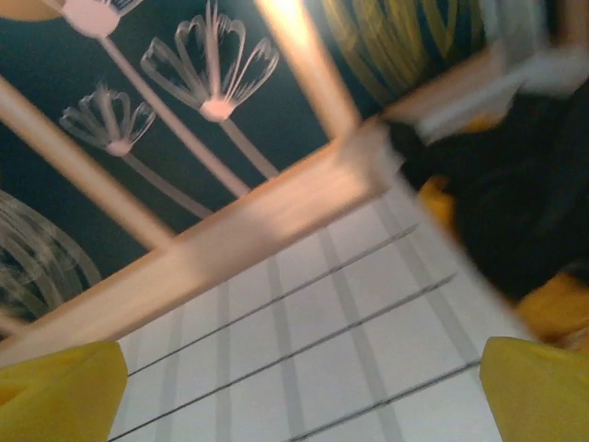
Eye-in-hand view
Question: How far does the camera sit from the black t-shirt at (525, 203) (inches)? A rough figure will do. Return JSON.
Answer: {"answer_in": 12}

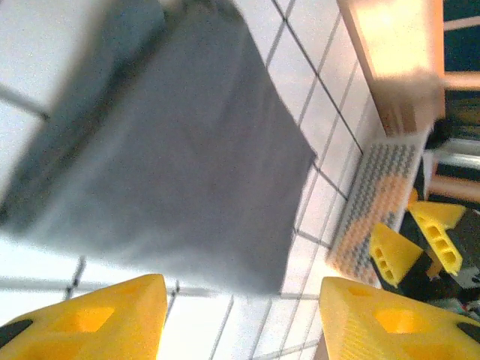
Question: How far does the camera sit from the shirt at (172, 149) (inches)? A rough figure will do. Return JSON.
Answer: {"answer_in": 8}

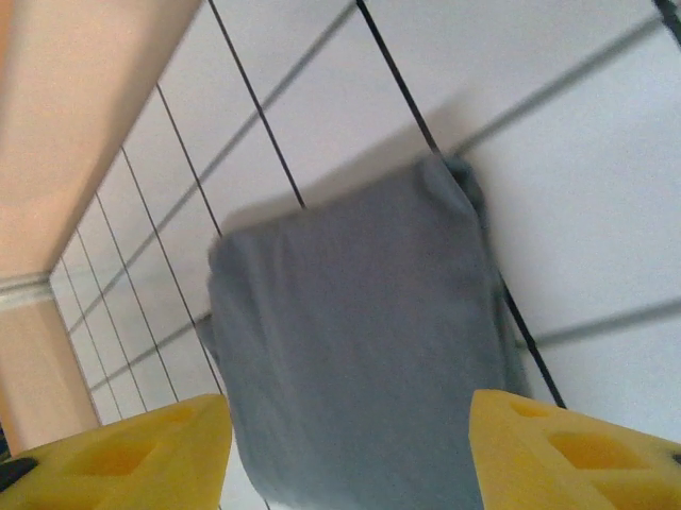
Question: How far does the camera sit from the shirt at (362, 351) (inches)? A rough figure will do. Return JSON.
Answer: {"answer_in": 10}

